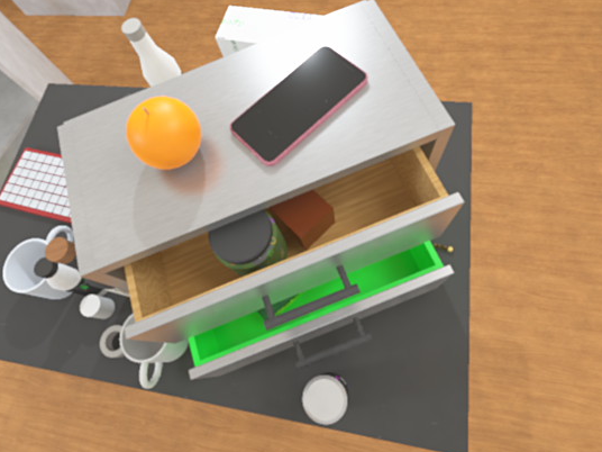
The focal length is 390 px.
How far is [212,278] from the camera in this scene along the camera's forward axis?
0.509 metres

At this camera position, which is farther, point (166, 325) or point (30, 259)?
point (30, 259)

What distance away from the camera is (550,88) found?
150.9cm

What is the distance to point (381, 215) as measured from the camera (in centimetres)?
50.8

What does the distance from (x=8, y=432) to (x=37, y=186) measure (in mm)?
1102

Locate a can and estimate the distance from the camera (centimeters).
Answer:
(326, 398), 46.6 centimeters

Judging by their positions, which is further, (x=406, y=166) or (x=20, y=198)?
(x=20, y=198)

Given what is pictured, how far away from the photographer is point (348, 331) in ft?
2.021

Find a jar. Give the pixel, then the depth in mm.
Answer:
[248,243], 408 mm

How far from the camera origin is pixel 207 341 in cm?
57.6

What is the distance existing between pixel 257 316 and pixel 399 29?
1.556 m

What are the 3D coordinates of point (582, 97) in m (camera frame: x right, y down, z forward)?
(1.070, -0.490, 1.481)

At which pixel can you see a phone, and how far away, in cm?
(298, 105), 41.2 cm

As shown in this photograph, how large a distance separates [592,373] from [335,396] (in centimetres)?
112.8

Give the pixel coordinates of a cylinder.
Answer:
[97, 307]

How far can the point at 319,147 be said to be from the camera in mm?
402

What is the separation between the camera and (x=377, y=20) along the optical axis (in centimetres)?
44.6

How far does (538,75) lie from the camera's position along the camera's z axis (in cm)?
153.3

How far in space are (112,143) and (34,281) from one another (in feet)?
1.379

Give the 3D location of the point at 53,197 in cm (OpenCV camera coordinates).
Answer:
(-48.6, -5.6, 74.7)
